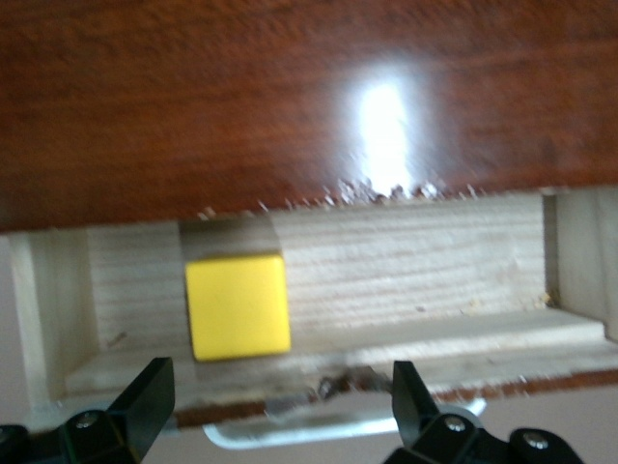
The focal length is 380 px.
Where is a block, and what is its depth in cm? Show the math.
Location: (237, 295)
Edges: (233, 256), (242, 357)
Span in pixels = sqrt((242 - 233)^2 + (357 - 256)^2) = 101 px
True span ≈ 5.2 cm
Distance from the camera = focal length * true span / span in pixels = 380 * 5.2 / 101 = 19.6 cm
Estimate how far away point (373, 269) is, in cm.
24.5
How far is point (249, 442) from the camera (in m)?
0.20
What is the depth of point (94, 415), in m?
0.11
